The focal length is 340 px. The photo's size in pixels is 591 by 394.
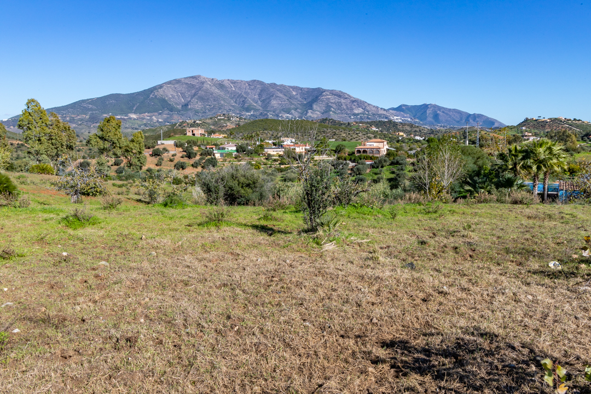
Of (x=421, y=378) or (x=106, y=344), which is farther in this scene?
(x=106, y=344)

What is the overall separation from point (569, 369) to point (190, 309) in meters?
3.87

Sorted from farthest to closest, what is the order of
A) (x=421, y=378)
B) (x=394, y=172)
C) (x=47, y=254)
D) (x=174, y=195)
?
(x=394, y=172), (x=174, y=195), (x=47, y=254), (x=421, y=378)

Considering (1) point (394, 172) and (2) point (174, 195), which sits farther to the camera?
(1) point (394, 172)

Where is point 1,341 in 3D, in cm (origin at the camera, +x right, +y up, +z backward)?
(-302, -148, -353)

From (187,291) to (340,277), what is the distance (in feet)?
7.53

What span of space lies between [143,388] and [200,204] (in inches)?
493

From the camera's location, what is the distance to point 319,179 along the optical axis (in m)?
7.69

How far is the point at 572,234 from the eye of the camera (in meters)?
7.80

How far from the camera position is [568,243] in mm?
7004

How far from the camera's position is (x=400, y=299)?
14.9 ft

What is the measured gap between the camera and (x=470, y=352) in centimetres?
326

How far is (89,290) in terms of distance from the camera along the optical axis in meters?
4.81

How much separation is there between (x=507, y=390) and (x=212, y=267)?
14.8 feet

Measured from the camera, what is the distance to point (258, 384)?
2.95 metres

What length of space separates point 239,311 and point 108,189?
15.6 m

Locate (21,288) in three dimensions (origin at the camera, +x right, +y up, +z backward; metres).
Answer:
(-3.84, -1.29, -4.82)

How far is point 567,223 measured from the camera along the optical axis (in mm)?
9195

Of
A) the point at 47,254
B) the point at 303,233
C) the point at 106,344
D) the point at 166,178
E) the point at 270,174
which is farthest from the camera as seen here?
the point at 270,174

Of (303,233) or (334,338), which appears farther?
(303,233)

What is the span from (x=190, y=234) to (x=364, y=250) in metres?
4.16

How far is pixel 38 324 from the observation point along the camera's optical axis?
3.90 m

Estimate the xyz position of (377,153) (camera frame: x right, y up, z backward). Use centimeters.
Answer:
(1397, 738, -5822)
